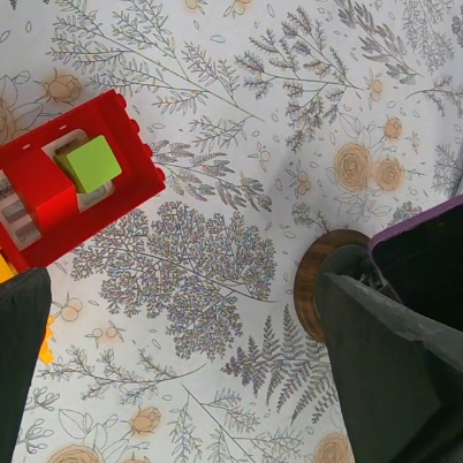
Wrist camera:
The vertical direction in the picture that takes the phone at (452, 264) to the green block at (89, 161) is up.
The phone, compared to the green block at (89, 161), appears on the right side in the image.
